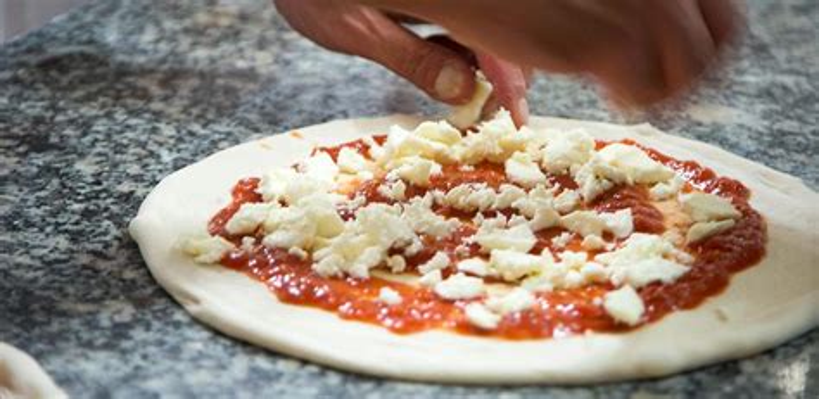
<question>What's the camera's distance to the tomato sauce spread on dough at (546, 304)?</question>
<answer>82.8 cm.</answer>
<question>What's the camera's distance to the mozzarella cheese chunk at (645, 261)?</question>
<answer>85.0 cm.</answer>
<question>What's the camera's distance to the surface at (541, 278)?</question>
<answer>84.4 cm.</answer>
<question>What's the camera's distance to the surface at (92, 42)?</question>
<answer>120.0 cm.</answer>
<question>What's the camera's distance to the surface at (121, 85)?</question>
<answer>112.2 cm.</answer>
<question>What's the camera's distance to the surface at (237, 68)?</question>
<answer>116.9 cm.</answer>
